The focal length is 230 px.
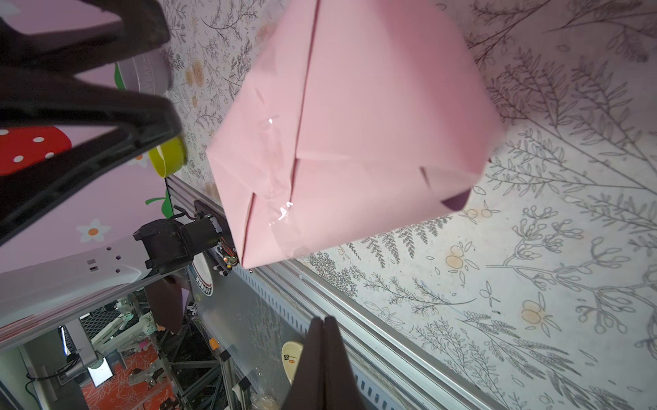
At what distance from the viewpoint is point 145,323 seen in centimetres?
114.7

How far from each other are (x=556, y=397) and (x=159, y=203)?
0.86 meters

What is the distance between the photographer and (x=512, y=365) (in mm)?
192

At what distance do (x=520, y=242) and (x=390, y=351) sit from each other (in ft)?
0.62

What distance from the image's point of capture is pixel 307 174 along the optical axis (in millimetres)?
88

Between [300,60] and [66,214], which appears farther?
[66,214]

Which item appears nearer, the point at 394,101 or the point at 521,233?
the point at 394,101

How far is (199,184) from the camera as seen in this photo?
0.52 metres

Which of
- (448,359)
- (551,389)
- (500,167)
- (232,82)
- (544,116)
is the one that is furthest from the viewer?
(232,82)

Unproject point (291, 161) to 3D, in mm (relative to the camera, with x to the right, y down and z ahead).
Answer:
(-15, -16, 90)

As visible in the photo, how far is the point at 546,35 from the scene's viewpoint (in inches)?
5.01

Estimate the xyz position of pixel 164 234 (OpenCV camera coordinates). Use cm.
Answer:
(-30.0, 5.0, 41.8)

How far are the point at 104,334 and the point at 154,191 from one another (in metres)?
0.86

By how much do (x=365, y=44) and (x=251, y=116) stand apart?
61 mm

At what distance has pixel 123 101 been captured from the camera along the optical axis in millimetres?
67

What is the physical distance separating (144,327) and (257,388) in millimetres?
877

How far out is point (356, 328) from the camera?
303 mm

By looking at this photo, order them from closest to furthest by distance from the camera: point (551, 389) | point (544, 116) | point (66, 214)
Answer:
point (544, 116) < point (551, 389) < point (66, 214)

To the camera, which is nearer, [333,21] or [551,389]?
[333,21]

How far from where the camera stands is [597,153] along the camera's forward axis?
12.9 centimetres

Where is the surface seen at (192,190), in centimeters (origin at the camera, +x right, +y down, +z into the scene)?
(-33.5, -3.4, 56.1)

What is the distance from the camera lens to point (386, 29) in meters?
0.06

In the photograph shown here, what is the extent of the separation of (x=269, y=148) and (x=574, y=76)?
166 mm
